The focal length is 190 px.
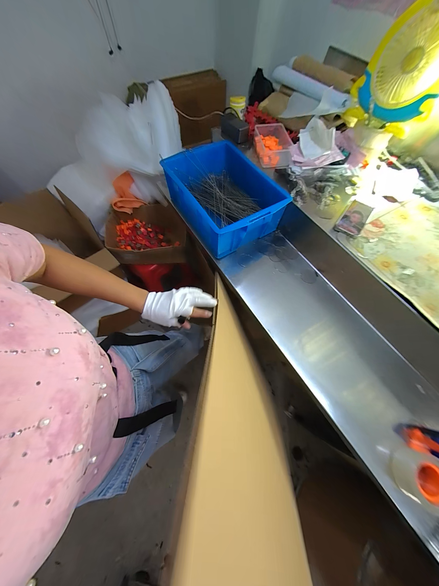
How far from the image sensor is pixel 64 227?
96.9 centimetres

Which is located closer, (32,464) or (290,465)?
(32,464)

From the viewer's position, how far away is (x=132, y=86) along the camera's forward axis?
975mm

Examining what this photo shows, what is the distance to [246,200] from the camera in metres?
0.744

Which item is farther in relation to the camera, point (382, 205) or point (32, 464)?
point (382, 205)

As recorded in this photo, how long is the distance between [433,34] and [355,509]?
5.862 feet

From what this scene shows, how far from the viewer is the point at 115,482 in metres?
0.379

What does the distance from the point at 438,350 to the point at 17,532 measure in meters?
0.953

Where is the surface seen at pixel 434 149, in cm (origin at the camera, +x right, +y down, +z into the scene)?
(95.4, -63.5, 82.3)

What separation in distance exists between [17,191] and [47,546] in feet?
4.786

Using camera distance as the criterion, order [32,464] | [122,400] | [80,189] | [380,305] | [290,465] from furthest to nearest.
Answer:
[290,465]
[80,189]
[380,305]
[122,400]
[32,464]

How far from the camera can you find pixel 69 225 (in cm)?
96.4

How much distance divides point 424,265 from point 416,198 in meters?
0.317

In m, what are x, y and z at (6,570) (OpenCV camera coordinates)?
(-0.148, 0.193, 0.129)

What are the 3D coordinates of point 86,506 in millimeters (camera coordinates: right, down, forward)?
(-728, 1171, 1017)

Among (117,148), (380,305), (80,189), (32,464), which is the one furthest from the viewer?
(80,189)

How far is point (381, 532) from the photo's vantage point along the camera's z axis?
0.751m

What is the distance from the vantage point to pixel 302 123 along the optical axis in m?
0.769

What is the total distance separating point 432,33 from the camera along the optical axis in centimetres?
57.1

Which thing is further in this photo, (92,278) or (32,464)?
(92,278)

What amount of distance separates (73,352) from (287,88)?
4.066 ft

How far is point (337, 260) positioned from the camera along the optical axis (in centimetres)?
70.3

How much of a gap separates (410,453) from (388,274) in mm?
450
